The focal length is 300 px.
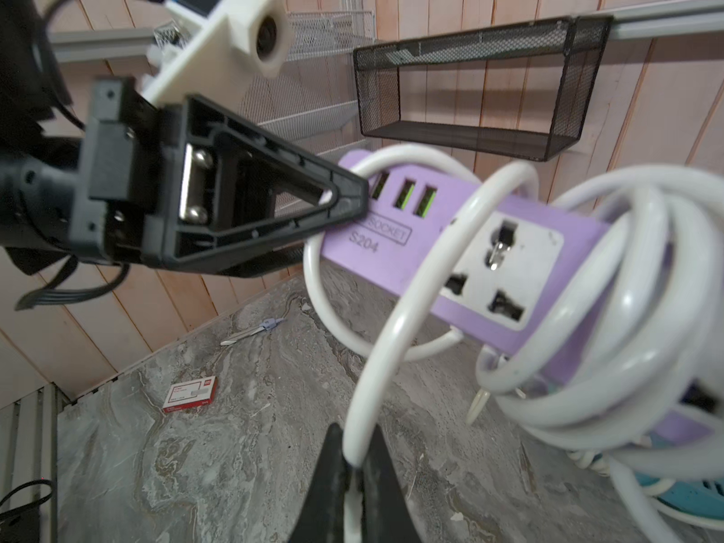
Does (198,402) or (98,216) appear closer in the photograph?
(98,216)

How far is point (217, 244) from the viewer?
0.118 metres

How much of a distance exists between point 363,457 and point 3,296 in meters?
0.642

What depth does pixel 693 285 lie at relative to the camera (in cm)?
7.3

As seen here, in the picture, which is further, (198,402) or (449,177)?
(198,402)

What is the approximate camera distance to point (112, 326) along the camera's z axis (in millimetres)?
546

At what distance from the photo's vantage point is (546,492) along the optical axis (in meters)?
0.327

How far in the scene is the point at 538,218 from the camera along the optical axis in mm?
104

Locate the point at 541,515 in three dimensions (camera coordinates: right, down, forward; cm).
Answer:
(18.2, 23.0, 31.3)

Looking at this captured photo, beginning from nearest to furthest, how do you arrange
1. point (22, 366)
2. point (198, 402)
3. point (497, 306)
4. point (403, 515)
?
point (403, 515) < point (497, 306) < point (198, 402) < point (22, 366)

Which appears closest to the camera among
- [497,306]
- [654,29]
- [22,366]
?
[497,306]

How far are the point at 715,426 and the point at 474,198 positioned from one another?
0.082 m

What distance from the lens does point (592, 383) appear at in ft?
0.262

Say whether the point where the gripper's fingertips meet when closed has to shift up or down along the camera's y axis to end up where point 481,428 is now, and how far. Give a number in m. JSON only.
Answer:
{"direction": "down", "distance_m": 0.134}

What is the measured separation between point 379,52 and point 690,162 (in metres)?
0.443

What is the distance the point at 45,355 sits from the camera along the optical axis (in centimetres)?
49.4

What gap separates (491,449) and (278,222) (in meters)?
0.376

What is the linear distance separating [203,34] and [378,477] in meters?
0.183

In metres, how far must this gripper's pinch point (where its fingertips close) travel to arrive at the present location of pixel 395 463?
0.315

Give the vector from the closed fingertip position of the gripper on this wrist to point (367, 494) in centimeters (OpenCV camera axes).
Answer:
(0.2, -0.4, -2.9)

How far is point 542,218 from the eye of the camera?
0.104 metres

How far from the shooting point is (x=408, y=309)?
0.075m

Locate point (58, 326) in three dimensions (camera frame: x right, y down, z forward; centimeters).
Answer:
(-50.4, 8.5, 49.4)

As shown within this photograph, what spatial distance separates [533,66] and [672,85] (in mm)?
170

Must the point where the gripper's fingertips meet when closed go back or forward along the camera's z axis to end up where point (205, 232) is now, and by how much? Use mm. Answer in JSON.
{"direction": "forward", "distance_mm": 19}

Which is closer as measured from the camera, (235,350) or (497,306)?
(497,306)

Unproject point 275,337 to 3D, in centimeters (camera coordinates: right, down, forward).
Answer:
(-15.8, 11.1, 54.9)
